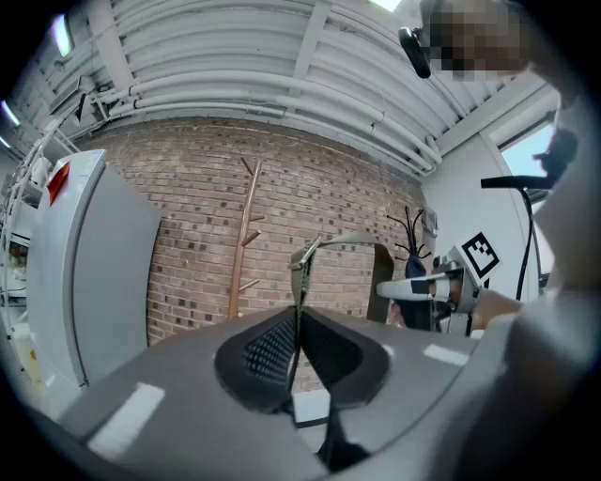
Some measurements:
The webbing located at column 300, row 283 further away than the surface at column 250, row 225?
nope

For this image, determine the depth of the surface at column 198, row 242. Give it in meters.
around 0.750 m

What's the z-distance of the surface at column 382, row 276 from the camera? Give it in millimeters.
around 195 mm

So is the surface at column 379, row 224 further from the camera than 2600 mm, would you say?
nope

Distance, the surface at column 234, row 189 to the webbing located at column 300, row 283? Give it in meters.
around 0.957 m

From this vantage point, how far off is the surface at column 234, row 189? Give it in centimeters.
around 87.5 cm

